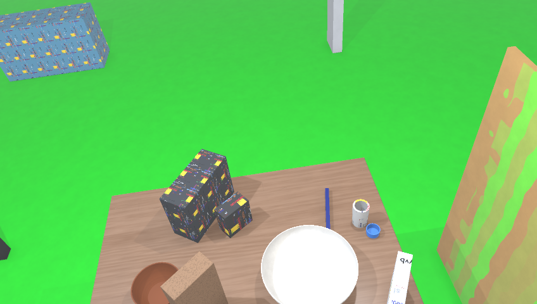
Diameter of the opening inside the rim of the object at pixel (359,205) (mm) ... 33
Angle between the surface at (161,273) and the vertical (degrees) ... 32
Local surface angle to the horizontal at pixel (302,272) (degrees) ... 0
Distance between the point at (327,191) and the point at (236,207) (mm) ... 269
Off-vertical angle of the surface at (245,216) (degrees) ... 0
